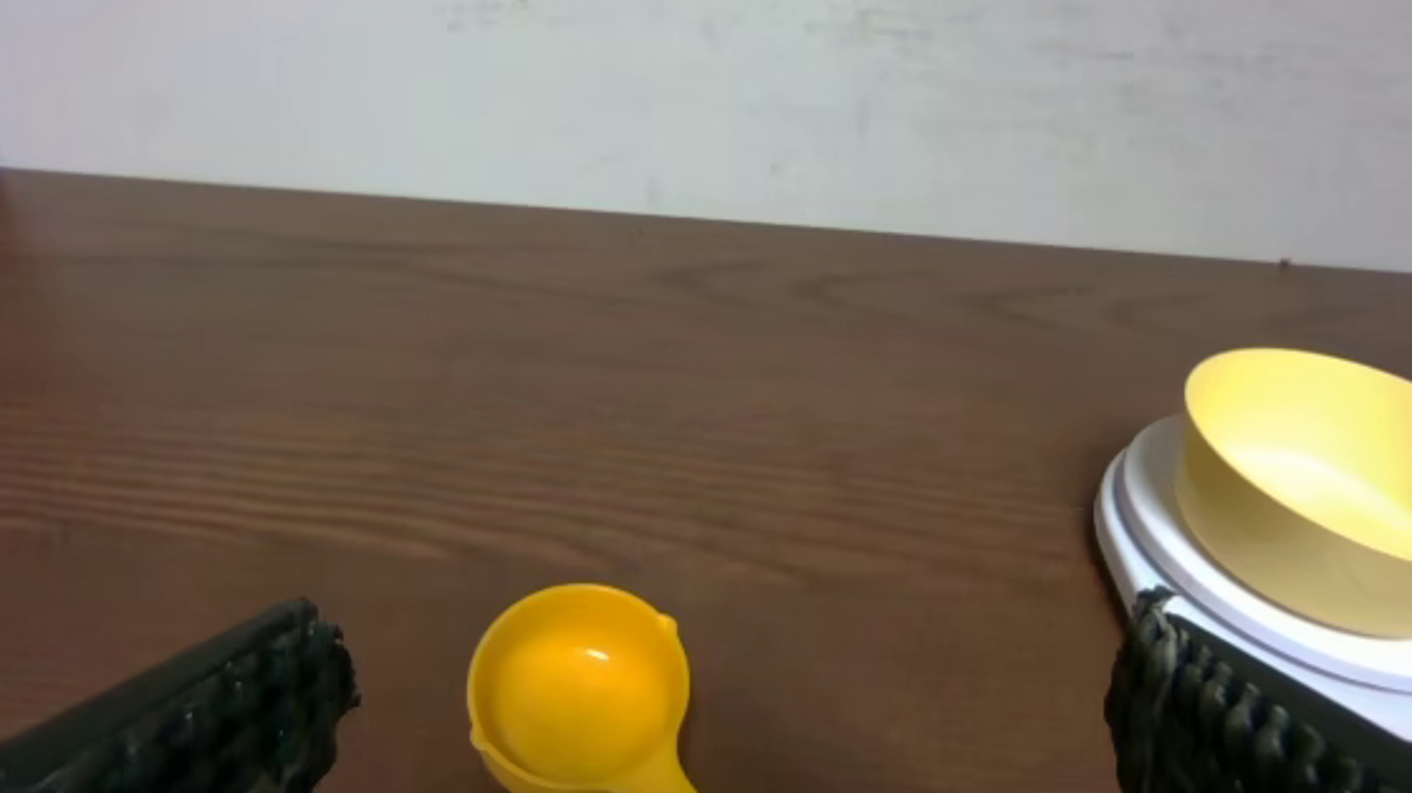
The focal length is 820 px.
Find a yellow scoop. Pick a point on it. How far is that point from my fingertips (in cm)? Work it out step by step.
Where the fingertips would meet: at (728, 659), depth ≈ 9.5 cm
Yellow scoop: at (582, 675), depth ≈ 26.5 cm
Ahead = object depth - fingertip depth = 26.5 - 9.5 = 17.0 cm
Right of the fingertips ≈ -4.9 cm
Down from the fingertips ≈ 6.5 cm
Straight-line distance = sqrt(ahead^2 + right^2 + down^2) = sqrt(17.0^2 + (-4.9)^2 + 6.5^2) = 18.8 cm
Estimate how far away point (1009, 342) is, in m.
0.489
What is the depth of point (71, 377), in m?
0.389
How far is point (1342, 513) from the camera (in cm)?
31.0
